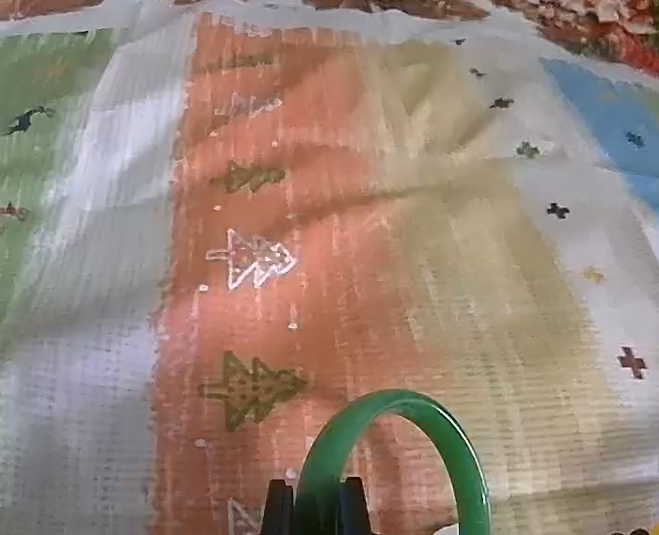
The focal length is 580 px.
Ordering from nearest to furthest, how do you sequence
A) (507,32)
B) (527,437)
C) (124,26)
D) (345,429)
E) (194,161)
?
1. (345,429)
2. (527,437)
3. (194,161)
4. (124,26)
5. (507,32)

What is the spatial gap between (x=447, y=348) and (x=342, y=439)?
0.466 ft

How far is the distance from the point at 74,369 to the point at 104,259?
0.064m

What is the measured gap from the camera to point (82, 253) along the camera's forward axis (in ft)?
0.881

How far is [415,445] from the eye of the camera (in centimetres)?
22.4

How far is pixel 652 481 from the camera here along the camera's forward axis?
222 millimetres

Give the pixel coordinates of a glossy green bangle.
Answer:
(467, 490)

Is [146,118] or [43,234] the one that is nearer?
[43,234]

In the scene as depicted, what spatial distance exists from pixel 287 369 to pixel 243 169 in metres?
0.134

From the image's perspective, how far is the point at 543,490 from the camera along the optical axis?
0.704ft

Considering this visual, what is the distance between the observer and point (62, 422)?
0.205 m

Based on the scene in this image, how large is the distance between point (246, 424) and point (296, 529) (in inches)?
4.46

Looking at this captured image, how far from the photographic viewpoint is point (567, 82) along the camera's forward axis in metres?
0.488

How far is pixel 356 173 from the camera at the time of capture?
1.110 ft

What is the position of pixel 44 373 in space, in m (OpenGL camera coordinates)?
(-0.119, -0.041, -0.217)

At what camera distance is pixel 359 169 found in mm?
341

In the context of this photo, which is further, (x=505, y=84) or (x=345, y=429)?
(x=505, y=84)

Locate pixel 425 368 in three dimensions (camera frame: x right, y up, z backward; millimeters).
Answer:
(42, -44, -249)
